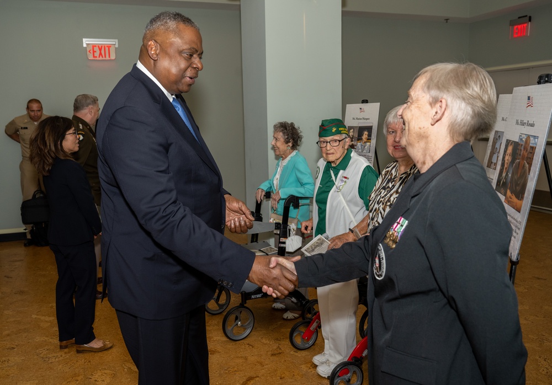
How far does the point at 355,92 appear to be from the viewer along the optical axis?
854cm

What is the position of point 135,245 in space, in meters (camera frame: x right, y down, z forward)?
(-0.51, 0.19, 1.67)

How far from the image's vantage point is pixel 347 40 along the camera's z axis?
27.4 ft

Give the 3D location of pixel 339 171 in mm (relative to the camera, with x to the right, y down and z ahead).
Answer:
(425, -138, 3086)

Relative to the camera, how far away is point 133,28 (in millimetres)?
7078

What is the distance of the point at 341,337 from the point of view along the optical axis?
9.37ft

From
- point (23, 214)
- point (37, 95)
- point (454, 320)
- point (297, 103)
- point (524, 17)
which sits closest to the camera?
point (454, 320)

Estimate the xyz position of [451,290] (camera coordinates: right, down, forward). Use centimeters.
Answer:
(42, 24, 111)

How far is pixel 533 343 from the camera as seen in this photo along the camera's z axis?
3.31 meters

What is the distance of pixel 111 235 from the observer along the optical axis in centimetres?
169

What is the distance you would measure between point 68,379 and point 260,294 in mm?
1432

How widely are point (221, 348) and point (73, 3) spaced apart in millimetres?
5753

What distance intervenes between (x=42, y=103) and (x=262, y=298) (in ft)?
16.1

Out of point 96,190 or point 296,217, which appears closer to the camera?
point 296,217

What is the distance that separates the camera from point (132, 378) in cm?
302

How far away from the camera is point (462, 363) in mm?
1198

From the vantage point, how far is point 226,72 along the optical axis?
766cm

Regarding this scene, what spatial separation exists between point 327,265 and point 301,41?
348 cm

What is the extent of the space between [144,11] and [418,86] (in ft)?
22.2

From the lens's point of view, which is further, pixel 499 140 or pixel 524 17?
pixel 524 17

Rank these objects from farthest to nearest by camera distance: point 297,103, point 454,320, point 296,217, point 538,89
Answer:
point 297,103 > point 296,217 > point 538,89 > point 454,320

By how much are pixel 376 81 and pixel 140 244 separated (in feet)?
25.3
